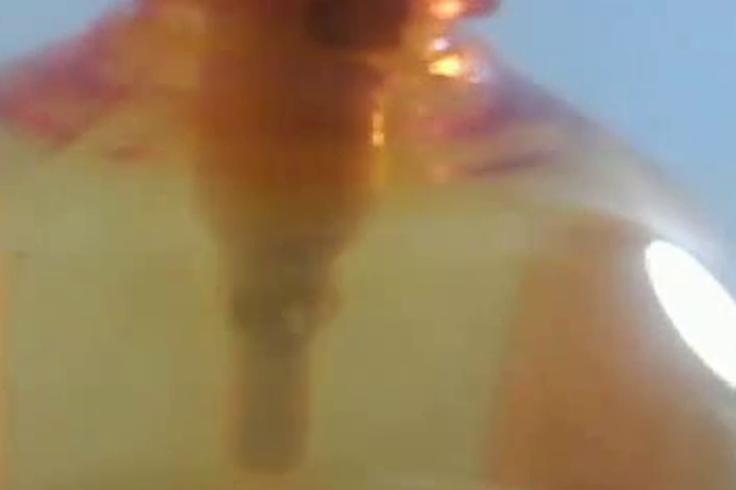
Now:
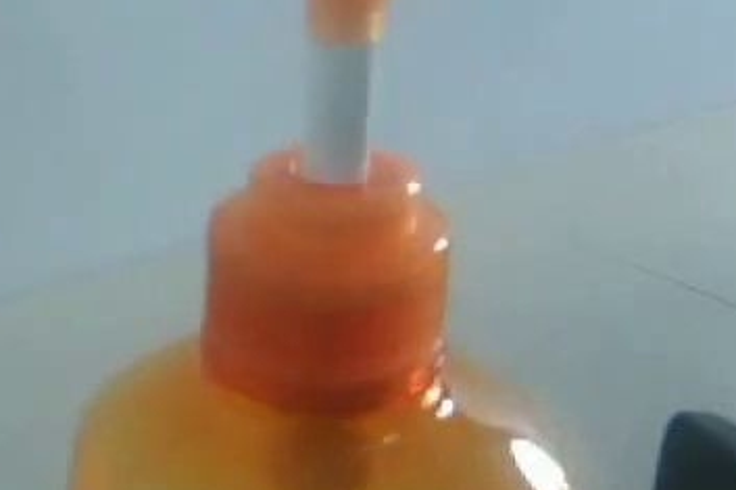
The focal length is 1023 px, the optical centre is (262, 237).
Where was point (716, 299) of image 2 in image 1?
out of view
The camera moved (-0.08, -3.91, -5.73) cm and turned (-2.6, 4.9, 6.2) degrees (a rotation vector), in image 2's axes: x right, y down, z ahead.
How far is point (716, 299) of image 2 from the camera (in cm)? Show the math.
Same point in image 1: out of view, so can't triangulate
Estimated depth ≈ 63.6 cm
